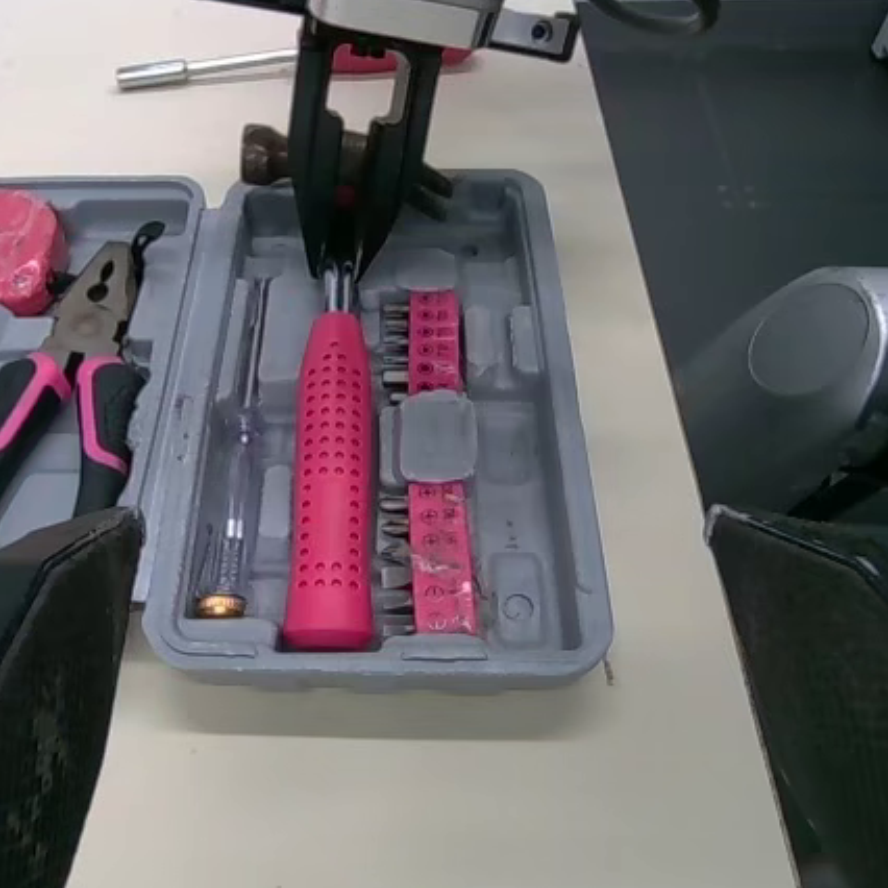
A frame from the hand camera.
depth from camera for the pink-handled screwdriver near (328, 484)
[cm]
About 23.4 centimeters from the camera.

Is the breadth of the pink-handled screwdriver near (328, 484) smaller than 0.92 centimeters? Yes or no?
no

